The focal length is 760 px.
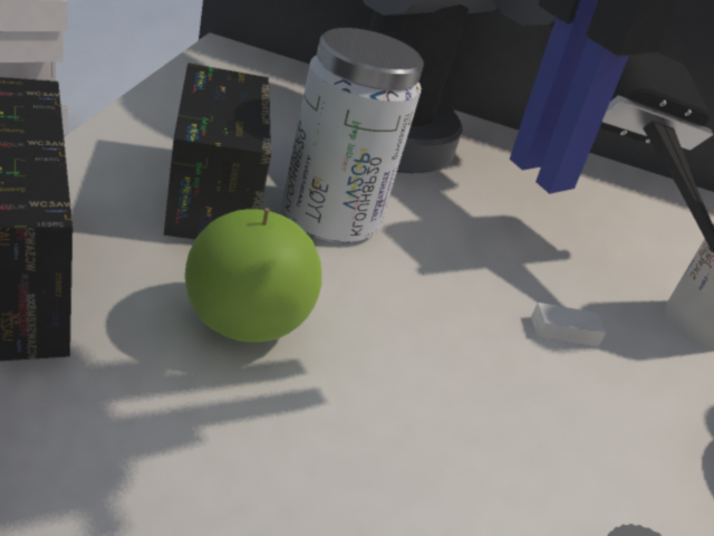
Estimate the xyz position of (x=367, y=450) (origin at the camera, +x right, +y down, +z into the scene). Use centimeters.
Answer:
(0.6, 10.0, 41.8)

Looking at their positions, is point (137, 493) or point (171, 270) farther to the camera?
point (171, 270)

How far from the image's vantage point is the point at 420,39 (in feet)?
2.123

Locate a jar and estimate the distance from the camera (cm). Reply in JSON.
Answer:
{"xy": [350, 133], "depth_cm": 51.7}

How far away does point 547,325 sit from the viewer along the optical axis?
1.744 feet

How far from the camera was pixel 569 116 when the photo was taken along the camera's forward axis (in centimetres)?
37.2

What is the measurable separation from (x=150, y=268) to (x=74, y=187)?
10.7 centimetres

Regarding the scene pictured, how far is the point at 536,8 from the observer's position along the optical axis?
611 millimetres

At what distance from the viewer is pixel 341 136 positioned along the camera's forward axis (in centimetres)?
52.0

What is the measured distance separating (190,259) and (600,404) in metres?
0.278

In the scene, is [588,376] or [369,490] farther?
[588,376]

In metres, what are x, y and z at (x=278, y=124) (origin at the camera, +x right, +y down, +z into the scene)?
(-0.074, -0.135, 0.715)

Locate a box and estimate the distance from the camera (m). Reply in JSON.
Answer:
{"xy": [29, 222], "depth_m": 0.367}

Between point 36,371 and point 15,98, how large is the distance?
0.552 ft

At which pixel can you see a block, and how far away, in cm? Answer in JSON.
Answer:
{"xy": [568, 325], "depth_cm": 53.4}

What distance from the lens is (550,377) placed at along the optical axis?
50.5 centimetres

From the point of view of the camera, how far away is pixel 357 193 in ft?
1.791

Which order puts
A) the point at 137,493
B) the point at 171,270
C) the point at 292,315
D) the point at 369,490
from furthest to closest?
the point at 171,270 > the point at 292,315 > the point at 369,490 > the point at 137,493

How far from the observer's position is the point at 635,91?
52.4 cm
